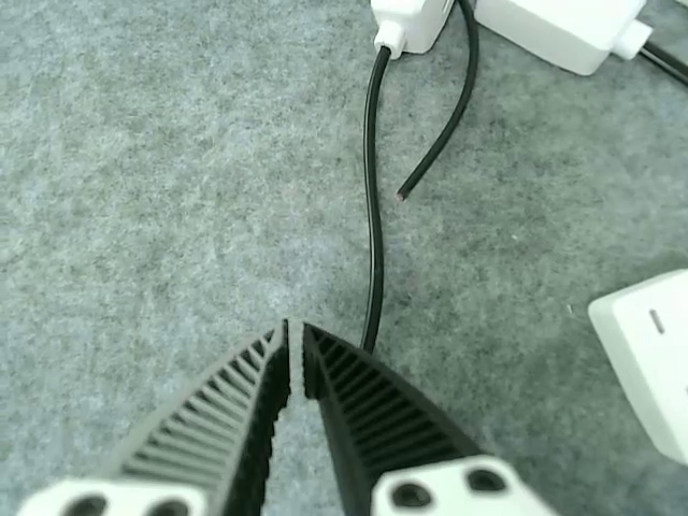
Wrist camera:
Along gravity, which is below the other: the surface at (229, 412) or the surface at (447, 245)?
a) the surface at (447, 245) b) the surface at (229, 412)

a

